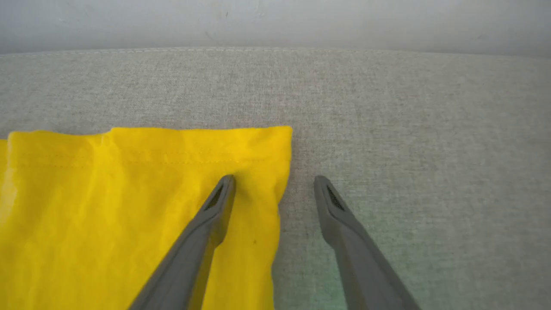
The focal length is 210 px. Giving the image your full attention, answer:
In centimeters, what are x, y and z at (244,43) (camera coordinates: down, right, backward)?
(-12.0, -3.1, -22.9)

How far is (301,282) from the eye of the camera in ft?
0.31

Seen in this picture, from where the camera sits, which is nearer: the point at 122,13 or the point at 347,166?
the point at 347,166

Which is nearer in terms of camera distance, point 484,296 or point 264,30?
point 484,296

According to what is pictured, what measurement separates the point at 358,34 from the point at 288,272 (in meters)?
0.22

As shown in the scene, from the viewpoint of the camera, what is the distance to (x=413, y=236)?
0.330 ft

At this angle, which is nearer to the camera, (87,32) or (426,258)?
(426,258)

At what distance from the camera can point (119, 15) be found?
200 millimetres

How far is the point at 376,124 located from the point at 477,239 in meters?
0.08

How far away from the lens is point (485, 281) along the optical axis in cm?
9.5

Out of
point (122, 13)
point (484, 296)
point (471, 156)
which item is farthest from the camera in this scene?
point (122, 13)

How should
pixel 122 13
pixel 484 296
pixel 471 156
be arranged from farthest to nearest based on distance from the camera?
pixel 122 13 → pixel 471 156 → pixel 484 296

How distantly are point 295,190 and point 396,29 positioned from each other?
0.20 meters

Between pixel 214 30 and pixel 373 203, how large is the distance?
0.708ft

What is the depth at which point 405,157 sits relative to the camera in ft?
0.39

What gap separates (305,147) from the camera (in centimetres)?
12.4

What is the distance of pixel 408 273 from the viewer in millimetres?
95

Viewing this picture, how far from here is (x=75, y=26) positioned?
0.697ft

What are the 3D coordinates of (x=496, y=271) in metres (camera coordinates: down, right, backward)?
(0.057, 0.108, -0.096)

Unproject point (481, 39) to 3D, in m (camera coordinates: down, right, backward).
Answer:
(-0.116, 0.210, -0.202)

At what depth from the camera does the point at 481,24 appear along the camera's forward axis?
0.18m

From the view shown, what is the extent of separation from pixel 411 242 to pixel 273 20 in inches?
8.15
